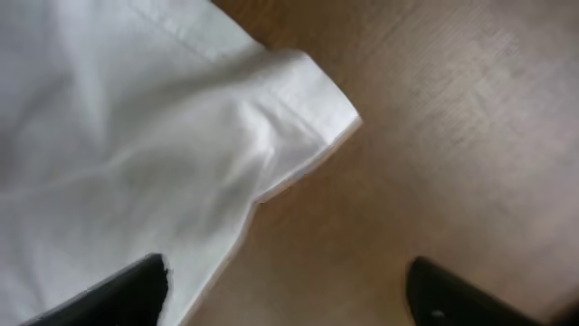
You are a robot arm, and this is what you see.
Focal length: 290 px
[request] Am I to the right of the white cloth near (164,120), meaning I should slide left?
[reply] yes
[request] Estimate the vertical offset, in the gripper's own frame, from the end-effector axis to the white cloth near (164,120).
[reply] up: 32 mm
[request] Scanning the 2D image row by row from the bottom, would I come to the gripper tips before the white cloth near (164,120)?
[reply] yes
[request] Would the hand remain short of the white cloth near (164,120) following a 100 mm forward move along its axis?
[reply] no
